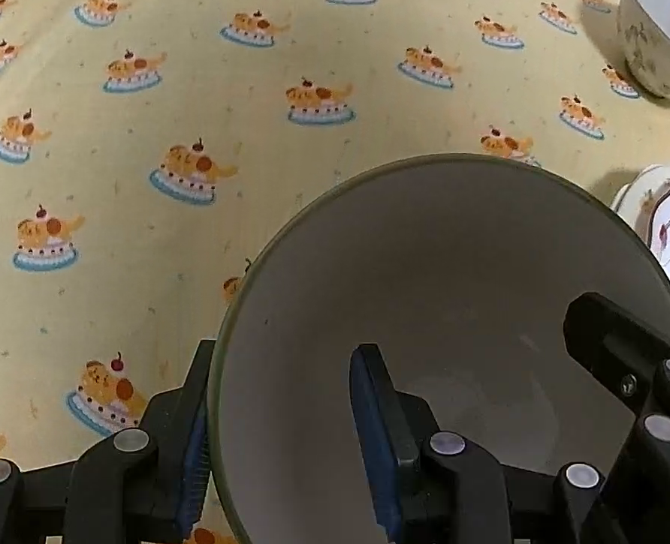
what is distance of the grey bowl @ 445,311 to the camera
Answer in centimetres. 13.6
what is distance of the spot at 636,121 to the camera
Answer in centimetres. 28.3
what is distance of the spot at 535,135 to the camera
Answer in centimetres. 25.8
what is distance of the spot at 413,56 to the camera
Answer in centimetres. 26.8
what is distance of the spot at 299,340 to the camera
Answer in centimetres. 11.3
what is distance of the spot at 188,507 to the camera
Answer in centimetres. 6.9
